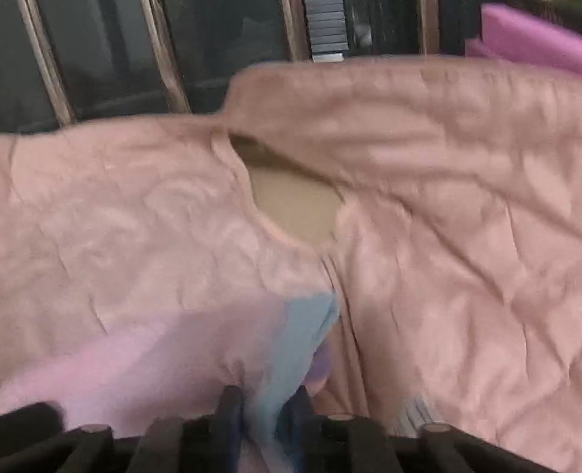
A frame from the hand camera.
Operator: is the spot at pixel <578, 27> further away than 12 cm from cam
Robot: yes
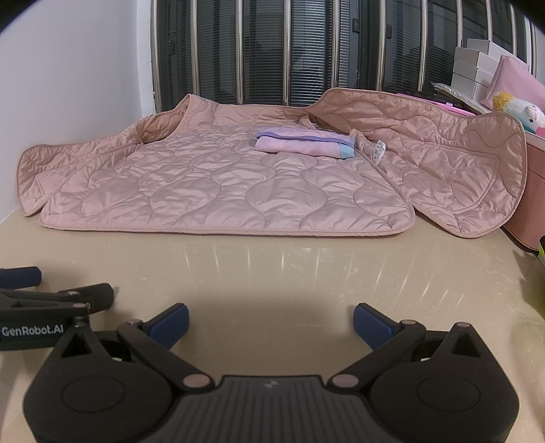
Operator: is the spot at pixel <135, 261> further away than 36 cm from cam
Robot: no
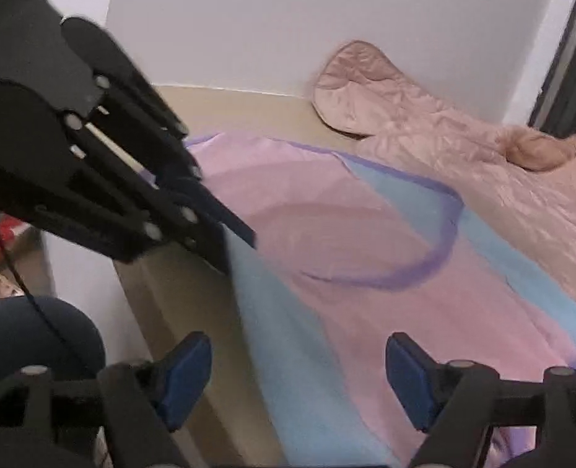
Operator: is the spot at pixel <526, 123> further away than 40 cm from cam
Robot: yes
